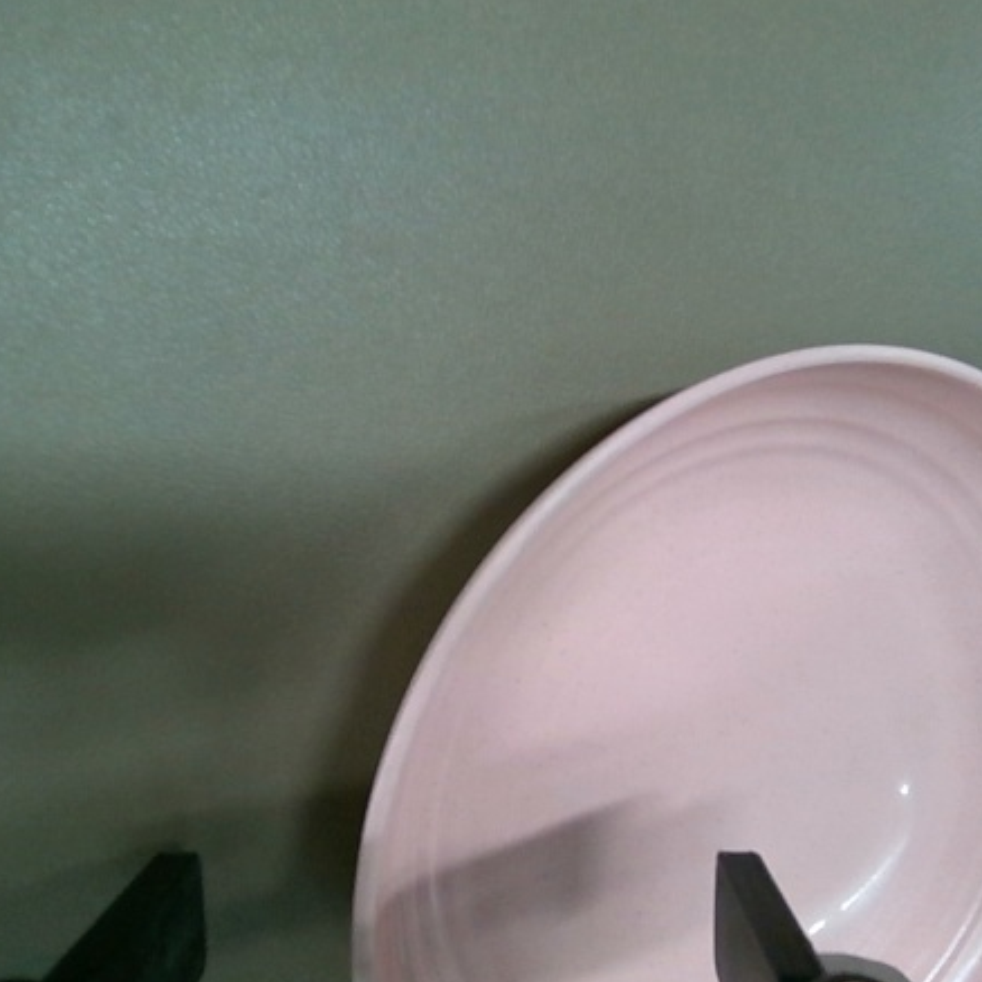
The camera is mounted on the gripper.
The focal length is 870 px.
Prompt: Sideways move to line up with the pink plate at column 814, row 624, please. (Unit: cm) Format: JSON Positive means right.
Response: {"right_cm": 7.7}

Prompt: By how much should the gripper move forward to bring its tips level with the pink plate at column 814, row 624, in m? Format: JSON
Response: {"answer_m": 0.034}

